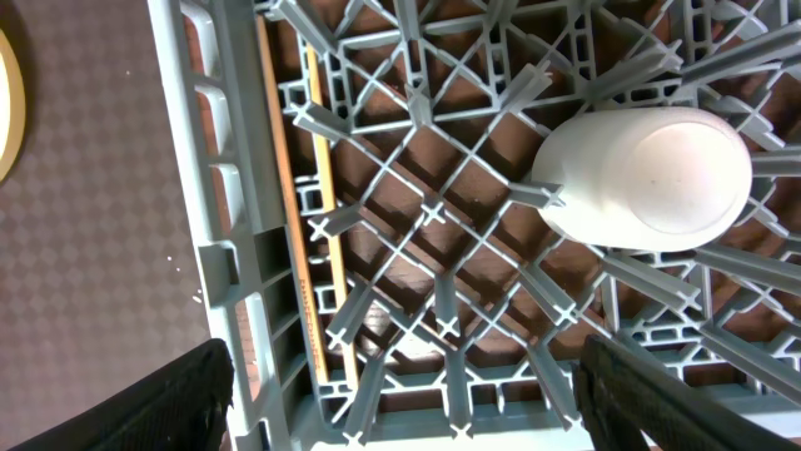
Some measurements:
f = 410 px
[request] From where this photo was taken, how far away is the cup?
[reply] Its depth is about 6.2 in.
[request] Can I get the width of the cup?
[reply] Close to 2.3 in.
